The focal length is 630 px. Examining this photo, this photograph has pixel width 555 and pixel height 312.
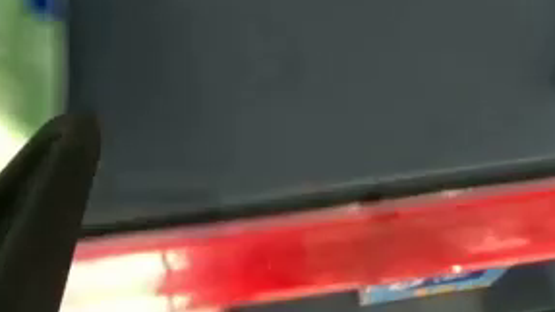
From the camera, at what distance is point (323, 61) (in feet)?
0.860

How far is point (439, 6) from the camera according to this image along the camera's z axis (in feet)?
0.892

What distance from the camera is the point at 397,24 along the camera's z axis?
0.269 m

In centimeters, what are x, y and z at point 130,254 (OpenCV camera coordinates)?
(-5.4, 3.6, 23.4)

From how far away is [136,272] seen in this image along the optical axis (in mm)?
239

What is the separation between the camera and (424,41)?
265mm

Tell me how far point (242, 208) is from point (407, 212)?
0.060 m

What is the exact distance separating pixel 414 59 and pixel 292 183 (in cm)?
7.4

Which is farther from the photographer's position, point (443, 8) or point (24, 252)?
point (443, 8)

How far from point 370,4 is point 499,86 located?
64 mm

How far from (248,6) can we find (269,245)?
4.10 inches

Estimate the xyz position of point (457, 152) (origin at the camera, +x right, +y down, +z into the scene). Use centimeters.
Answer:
(6.8, -0.1, 24.2)

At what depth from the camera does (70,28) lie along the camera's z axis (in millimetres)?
276

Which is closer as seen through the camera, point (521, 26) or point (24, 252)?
point (24, 252)

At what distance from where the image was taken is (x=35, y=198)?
0.320ft

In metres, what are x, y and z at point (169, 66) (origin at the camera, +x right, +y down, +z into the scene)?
(-0.045, -0.036, 0.264)

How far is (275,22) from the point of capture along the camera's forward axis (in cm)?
27.1

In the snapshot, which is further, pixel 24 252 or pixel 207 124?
pixel 207 124

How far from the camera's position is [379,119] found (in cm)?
25.0

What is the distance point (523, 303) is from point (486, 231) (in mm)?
430

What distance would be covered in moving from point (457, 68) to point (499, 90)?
0.062 feet
